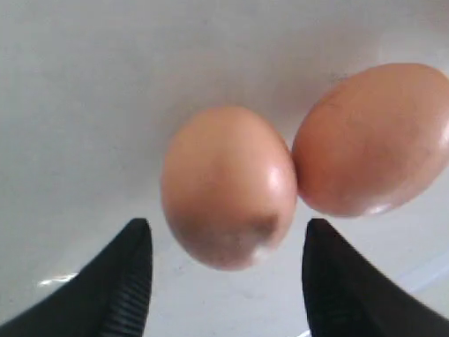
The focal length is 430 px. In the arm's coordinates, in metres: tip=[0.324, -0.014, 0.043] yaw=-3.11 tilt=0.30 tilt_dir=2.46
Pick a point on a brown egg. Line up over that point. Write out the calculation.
Brown egg: at (375, 141)
Spot straight below the gripper: (229, 240)
Offset right in the picture ≈ 0.045 m
Offset up in the picture ≈ 0.024 m
Picture right, in the arm's axes = (cos(yaw), sin(yaw)) = (cos(-3.11), sin(-3.11)) = (-1.000, -0.032)
Picture up, in the arm's axes = (-sin(yaw), cos(yaw)) = (0.032, -1.000)
Move = offset right * picture right + offset up * picture up = 0.045 * (-1.000, -0.032) + 0.024 * (0.032, -1.000) = (-0.044, -0.025) m
Target = tip + move = (0.324, -0.014) + (-0.044, -0.025) = (0.280, -0.039) m
Distance to move = sqrt((-0.044)^2 + (-0.025)^2) = 0.051 m
Lined up to begin with (within 0.02 m)? 0.051 >= 0.02, so no
